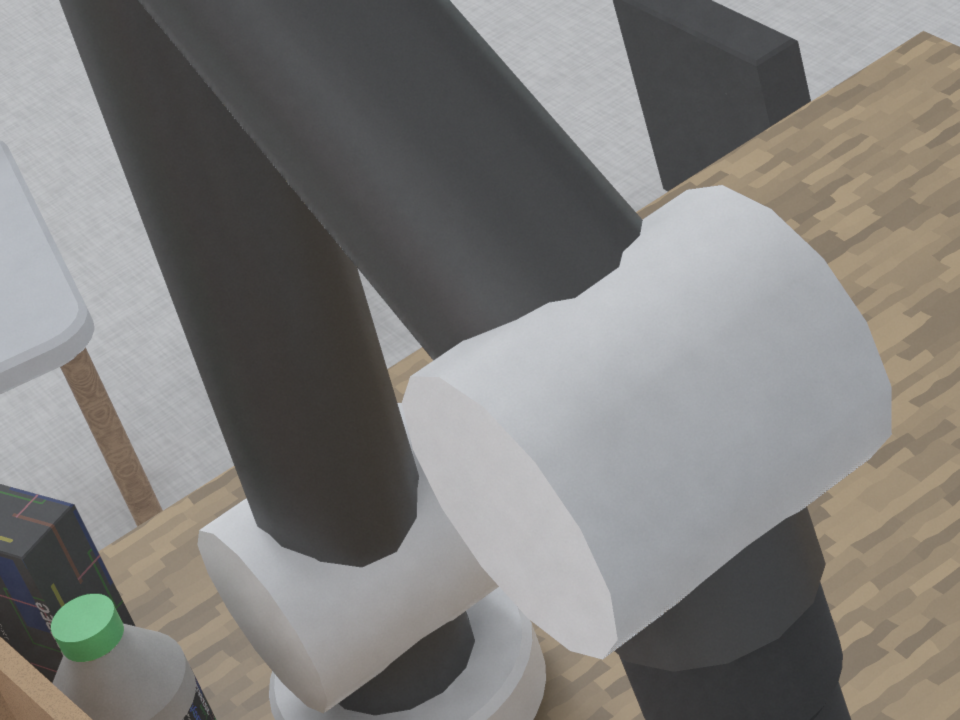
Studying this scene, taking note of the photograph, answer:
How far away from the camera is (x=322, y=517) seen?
1.038 metres

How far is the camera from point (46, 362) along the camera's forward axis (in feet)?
6.798

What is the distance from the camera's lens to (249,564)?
1056 mm

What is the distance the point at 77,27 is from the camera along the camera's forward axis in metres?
0.869

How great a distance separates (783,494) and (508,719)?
445 mm

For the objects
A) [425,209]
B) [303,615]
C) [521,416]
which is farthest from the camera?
[303,615]

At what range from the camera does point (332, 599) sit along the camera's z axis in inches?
41.60

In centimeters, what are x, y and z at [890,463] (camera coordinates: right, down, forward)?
(21.1, 5.3, 121.9)

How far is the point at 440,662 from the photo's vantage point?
44.06 inches

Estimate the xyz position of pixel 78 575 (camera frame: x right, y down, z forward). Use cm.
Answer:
(-18.9, 10.1, 111.6)

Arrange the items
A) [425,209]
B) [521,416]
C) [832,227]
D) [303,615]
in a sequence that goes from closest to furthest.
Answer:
[521,416] < [425,209] < [303,615] < [832,227]

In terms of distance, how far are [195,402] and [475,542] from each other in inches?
79.33

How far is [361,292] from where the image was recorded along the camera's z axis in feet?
3.266

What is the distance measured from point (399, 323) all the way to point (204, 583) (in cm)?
147.0

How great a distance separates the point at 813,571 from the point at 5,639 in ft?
1.749

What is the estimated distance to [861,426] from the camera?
27.98 inches

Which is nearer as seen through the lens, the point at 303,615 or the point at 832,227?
the point at 303,615

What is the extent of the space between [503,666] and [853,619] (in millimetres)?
170

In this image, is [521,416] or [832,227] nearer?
[521,416]

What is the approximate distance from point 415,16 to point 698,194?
10.5cm

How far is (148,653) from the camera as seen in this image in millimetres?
1081

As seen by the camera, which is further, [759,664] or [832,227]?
[832,227]

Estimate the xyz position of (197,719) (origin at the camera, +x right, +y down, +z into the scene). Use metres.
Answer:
(-0.131, 0.166, 1.097)
